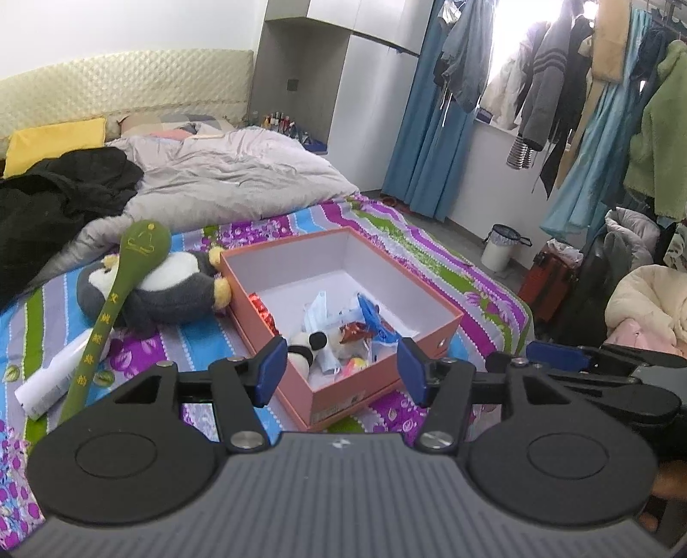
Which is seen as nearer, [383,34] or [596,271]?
[596,271]

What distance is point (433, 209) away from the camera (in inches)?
98.46

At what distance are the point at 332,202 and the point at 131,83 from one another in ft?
4.87

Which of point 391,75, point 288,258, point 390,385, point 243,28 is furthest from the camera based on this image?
point 391,75

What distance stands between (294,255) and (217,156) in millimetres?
697

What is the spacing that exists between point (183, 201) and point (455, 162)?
2.10 m

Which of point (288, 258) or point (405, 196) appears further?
point (405, 196)

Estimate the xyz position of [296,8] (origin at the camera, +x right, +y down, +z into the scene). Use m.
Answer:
(-0.279, -1.524, 1.398)

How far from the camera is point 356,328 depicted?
527 mm

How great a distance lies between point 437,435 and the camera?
0.06 meters

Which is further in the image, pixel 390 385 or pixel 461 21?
pixel 461 21

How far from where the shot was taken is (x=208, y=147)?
1.14m

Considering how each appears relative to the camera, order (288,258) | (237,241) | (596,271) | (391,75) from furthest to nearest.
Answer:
(391,75) > (596,271) > (237,241) > (288,258)

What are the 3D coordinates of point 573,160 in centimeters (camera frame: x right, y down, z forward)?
(93.0, -44.4, 100.0)

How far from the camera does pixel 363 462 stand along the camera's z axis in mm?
54

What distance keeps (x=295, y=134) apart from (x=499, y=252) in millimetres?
1636

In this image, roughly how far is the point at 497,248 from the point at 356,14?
1.84m

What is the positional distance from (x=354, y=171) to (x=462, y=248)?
3.354 ft

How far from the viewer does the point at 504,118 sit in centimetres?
141.3

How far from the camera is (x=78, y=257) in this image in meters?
0.55

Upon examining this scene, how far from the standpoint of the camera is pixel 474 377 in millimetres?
90

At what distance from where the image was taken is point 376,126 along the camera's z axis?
2.26 m

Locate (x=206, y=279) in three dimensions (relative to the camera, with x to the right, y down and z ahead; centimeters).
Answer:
(-23.9, 1.6, 52.4)
